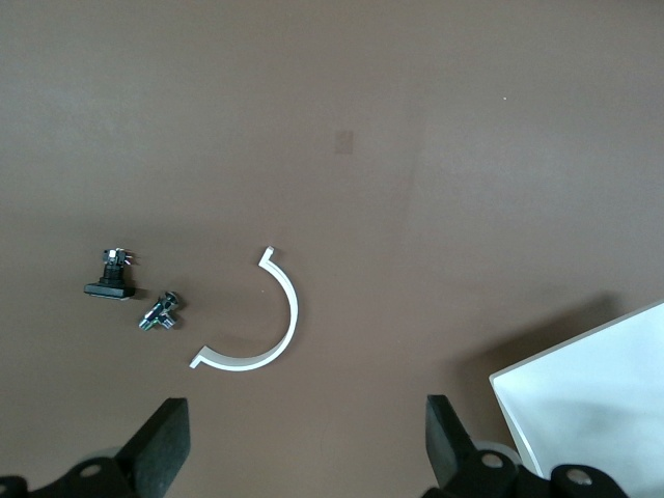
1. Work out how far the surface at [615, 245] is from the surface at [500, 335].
0.199 metres
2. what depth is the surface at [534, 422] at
0.500 metres
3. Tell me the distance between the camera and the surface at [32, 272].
0.531 metres
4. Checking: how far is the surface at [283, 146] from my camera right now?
0.514 metres
